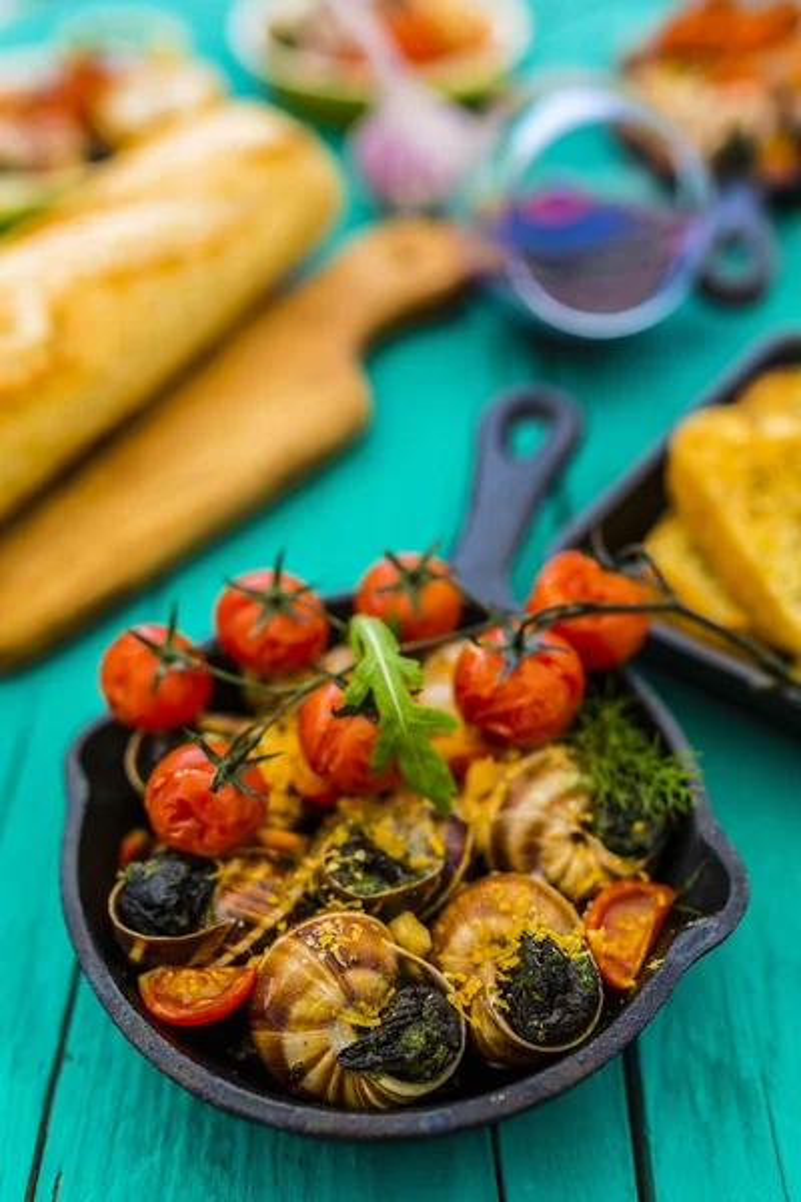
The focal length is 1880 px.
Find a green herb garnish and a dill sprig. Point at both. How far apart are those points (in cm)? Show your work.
Green herb garnish: at (399, 712), depth ≈ 38.6 cm
Dill sprig: at (629, 762), depth ≈ 41.2 cm
Gap in the image plane ≈ 5.2 cm
Depth gap = 41.2 - 38.6 = 2.6 cm
Straight-line distance = sqrt(gap in the image plane^2 + depth gap^2) = sqrt(5.2^2 + 2.6^2) = 5.8 cm
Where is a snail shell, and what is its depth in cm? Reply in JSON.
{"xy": [335, 1008], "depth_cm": 36.3}
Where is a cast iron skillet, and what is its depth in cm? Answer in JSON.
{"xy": [477, 1086], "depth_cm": 37.2}
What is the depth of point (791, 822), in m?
0.462
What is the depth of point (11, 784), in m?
0.492
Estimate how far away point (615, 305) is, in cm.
61.9
